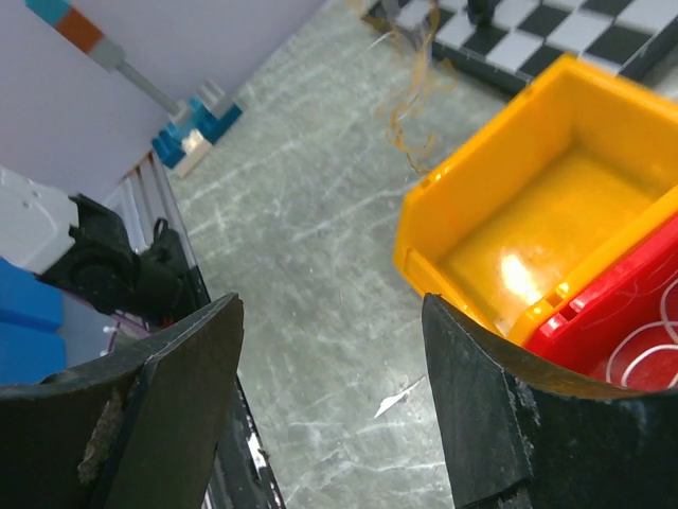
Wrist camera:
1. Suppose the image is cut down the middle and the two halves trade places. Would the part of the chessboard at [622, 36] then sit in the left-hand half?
yes
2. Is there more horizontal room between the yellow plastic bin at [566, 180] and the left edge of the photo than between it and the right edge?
yes
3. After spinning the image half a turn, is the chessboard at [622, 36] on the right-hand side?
no
